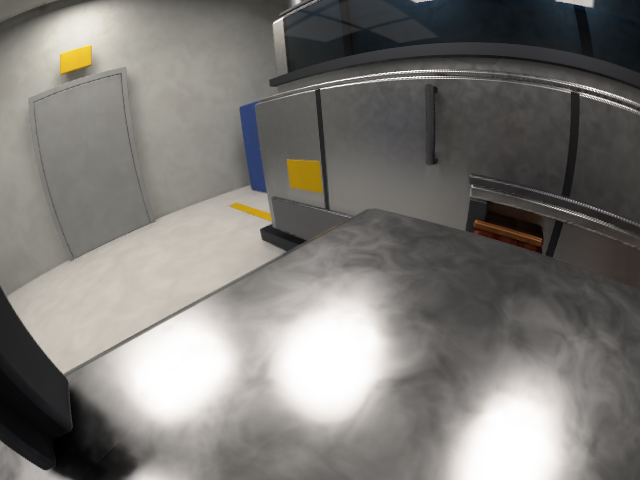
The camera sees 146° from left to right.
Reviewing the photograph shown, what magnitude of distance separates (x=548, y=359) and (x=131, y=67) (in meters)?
4.530

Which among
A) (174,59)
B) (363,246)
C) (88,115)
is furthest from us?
(174,59)

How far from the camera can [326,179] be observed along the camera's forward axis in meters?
1.583

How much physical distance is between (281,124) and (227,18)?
362.3cm

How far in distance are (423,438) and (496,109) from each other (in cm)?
111.5

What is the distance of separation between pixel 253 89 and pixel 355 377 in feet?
16.036

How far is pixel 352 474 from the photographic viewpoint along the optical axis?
0.368 ft

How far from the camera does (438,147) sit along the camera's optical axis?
3.300 feet

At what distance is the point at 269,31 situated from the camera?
3.650 metres

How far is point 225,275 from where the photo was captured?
186.9 centimetres

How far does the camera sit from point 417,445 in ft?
0.406

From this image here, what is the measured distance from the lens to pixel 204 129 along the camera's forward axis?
11.662 ft

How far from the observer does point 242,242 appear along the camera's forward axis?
7.767ft

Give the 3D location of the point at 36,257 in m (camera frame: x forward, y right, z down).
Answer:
(1.928, -4.114, 0.254)

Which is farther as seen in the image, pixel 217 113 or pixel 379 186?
pixel 217 113

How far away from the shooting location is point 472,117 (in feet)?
2.736

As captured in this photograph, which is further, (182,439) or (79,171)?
(79,171)

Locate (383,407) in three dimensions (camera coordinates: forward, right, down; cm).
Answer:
(15.7, 4.8, 12.8)

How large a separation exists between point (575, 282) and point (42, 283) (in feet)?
14.543

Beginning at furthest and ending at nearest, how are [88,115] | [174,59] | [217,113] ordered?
[217,113]
[174,59]
[88,115]

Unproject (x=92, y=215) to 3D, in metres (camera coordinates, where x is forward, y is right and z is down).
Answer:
(2.494, -3.209, -0.346)

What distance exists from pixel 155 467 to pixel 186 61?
4.566 m
